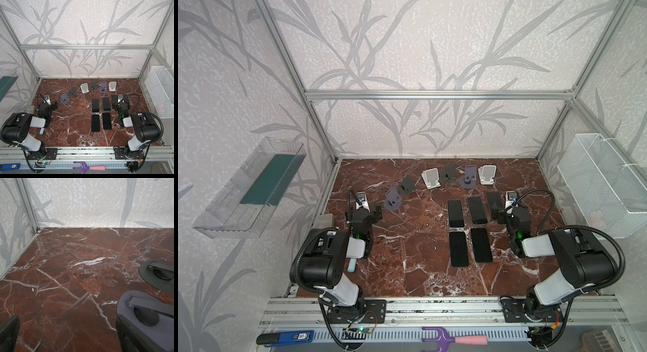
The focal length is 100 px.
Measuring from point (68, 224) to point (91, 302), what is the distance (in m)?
0.36

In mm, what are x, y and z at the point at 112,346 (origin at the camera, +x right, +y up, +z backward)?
(36, -110, -151)

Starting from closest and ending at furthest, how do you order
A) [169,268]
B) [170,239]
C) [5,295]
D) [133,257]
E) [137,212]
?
1. [5,295]
2. [169,268]
3. [133,257]
4. [170,239]
5. [137,212]

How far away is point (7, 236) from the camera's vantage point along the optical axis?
0.30 m

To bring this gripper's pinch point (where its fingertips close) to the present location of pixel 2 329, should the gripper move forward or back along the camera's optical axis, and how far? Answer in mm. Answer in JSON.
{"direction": "back", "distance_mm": 31}

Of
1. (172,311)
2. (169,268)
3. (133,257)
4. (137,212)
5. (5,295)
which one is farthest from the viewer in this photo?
(137,212)

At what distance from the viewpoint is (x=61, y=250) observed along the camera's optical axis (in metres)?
0.30

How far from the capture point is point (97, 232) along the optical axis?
37.4 centimetres

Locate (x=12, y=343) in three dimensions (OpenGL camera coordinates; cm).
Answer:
(-6.3, -6.3, -7.3)

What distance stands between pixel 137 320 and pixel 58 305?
0.14 metres

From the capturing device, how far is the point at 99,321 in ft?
0.56

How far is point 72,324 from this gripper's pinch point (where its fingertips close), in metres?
0.08

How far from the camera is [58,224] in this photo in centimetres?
44.1

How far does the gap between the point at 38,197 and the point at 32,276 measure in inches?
13.00

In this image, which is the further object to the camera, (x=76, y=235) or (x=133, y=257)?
(x=76, y=235)

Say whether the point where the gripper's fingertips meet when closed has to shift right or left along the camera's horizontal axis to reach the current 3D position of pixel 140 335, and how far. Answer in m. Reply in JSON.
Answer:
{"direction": "right", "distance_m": 0.055}

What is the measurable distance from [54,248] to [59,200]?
0.21m

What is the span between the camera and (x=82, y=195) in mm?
369

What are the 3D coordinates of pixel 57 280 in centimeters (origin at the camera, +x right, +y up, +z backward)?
(-7.1, -3.4, -22.2)

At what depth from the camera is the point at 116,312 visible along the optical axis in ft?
0.60

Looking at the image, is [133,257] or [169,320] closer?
[169,320]

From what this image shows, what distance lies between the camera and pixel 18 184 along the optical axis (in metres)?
0.31

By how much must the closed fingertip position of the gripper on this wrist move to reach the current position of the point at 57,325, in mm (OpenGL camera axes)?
(-31, -46, -69)

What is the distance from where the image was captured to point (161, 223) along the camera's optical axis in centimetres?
42.4

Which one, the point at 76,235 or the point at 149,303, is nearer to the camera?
the point at 149,303

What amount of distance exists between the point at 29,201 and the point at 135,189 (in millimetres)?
395

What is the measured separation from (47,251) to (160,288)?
289mm
